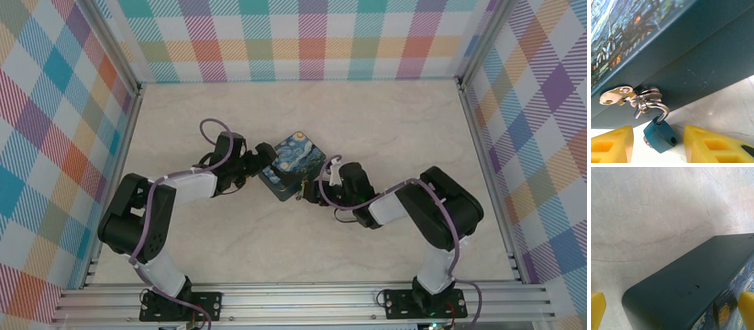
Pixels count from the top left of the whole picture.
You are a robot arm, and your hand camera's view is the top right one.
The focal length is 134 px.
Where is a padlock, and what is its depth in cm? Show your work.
Location: (659, 137)
Edges: (648, 124), (671, 147)
Size in pixels = sqrt((671 - 648)**2 + (147 - 124)**2) = 33 px
True size ~ 2.4 cm
Distance from the camera = focal length * true size / size in pixels = 134 * 2.4 / 33 = 9.7 cm
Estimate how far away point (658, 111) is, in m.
0.115
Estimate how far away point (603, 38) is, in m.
0.076
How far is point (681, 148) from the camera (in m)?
0.105
